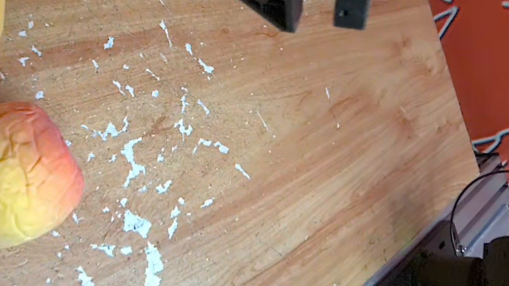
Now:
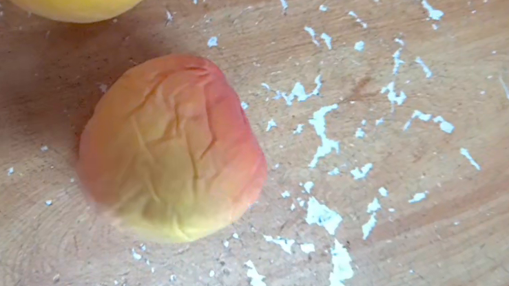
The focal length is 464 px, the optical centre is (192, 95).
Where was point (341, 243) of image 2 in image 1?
[152, 243]
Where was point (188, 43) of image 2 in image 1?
[19, 97]
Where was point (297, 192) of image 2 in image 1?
[115, 207]
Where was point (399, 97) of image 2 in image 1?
[187, 129]
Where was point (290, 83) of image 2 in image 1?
[104, 123]
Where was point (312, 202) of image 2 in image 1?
[127, 214]
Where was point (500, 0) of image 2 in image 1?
[252, 58]
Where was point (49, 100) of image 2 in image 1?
out of view
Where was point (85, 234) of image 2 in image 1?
out of view
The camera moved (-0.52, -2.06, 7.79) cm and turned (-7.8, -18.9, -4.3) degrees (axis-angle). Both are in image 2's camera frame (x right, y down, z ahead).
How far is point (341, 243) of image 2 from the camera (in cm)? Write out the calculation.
In image 1: (152, 243)
Lens distortion: small, but non-square pixels can throw off triangulation
Depth ≈ 25.1 cm
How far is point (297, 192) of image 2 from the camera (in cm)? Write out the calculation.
In image 1: (115, 207)
Lens distortion: small, but non-square pixels can throw off triangulation
Depth ≈ 24.4 cm
